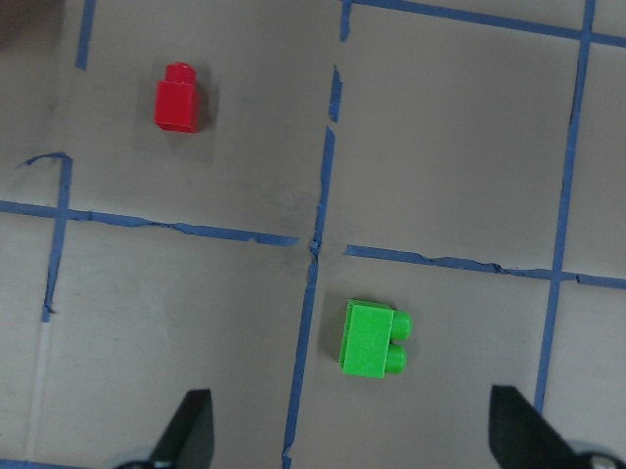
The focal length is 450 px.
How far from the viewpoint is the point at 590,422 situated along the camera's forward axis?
45.1 cm

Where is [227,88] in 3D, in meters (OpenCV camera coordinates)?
(-0.082, -0.137, 0.427)

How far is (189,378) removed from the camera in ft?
1.410

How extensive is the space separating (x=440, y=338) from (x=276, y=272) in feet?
0.564

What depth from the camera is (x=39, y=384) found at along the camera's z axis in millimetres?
423

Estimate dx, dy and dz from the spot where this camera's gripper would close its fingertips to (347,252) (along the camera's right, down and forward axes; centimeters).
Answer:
(1.9, -4.0, 27.5)

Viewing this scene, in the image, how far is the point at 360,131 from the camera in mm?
433

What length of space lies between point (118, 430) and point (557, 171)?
488 millimetres

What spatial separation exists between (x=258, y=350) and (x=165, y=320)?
9.2cm

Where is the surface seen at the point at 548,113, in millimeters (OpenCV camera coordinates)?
(227, -118, 442)

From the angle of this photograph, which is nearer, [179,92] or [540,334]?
[179,92]

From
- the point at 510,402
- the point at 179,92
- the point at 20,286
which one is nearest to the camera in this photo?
the point at 510,402

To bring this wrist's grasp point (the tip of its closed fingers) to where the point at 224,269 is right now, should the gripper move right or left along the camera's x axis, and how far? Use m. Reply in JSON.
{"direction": "left", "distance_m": 0.097}

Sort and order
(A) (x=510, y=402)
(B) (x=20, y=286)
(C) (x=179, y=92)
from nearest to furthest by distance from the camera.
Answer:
(A) (x=510, y=402) < (C) (x=179, y=92) < (B) (x=20, y=286)

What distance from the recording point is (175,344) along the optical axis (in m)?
0.429

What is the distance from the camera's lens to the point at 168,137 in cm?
42.5

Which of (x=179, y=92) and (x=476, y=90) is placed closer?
(x=179, y=92)

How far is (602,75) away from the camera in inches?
17.48

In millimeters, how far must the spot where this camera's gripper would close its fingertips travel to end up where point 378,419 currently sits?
309

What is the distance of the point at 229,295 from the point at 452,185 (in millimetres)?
238

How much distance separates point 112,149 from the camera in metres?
0.422

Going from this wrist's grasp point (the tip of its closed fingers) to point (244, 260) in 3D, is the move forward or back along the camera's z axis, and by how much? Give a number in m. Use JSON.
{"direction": "forward", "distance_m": 0.270}

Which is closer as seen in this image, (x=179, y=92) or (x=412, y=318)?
(x=179, y=92)

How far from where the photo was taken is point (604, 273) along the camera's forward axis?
0.449 m

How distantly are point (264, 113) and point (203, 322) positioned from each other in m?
0.206

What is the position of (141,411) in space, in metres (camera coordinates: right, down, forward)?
(-0.164, 0.167, 0.428)

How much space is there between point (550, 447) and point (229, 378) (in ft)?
1.184
